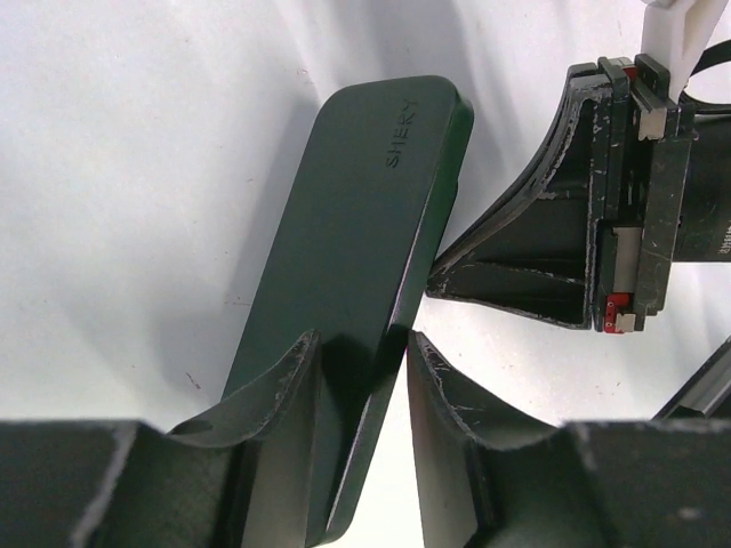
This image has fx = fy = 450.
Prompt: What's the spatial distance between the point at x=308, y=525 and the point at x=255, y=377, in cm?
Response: 5.6 centimetres

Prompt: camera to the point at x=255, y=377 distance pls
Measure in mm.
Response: 164 millimetres

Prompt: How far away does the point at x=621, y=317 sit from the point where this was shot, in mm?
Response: 178 millimetres

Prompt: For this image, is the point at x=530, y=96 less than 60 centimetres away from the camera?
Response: yes

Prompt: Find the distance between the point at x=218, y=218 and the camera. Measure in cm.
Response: 18.8 centimetres

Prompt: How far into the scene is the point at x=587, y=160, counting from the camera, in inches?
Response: 6.2 inches

